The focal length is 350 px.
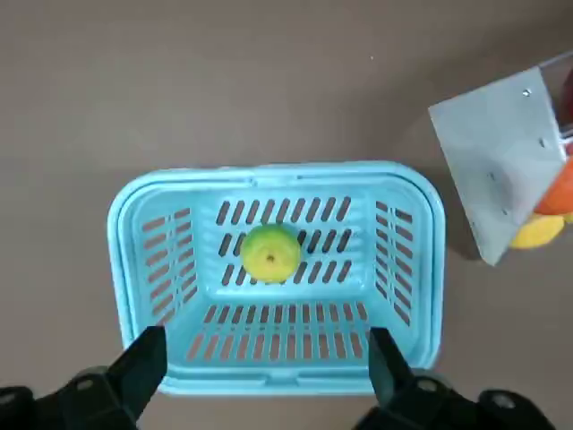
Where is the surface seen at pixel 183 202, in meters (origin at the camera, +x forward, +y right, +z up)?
(0.453, -0.137, 0.023)

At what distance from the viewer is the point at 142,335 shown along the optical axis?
130 mm

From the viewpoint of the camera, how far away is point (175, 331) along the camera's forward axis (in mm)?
421

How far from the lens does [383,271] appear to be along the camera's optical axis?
45.9 cm

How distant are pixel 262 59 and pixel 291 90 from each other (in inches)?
2.22

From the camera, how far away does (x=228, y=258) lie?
521 millimetres

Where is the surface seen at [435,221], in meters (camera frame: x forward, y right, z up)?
(0.323, 0.138, -0.002)

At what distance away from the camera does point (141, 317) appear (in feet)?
1.18

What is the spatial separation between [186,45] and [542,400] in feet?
2.47

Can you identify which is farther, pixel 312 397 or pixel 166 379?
pixel 312 397

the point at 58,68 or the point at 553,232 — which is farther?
the point at 58,68

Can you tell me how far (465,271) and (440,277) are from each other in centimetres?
21.8

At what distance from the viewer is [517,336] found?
527mm

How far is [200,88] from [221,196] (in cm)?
15.2

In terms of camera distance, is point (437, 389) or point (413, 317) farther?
point (413, 317)

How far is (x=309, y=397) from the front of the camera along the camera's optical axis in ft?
1.83

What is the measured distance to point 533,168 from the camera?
0.31 meters

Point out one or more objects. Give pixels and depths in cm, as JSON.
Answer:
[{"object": "green apple", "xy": [270, 253], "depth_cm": 44.8}]
